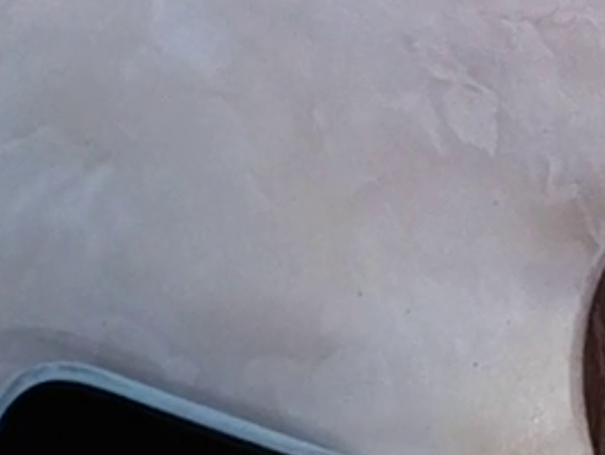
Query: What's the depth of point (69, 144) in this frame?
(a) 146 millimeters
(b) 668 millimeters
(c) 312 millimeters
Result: a
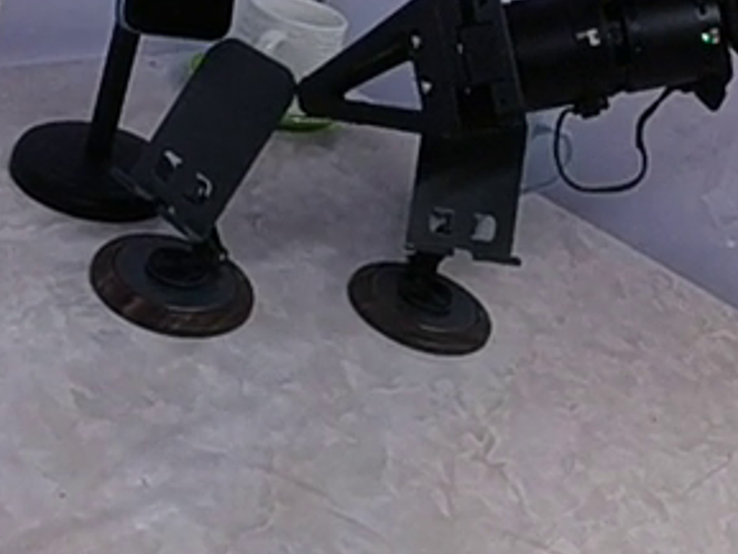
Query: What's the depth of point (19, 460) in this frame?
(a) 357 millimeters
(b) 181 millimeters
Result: a
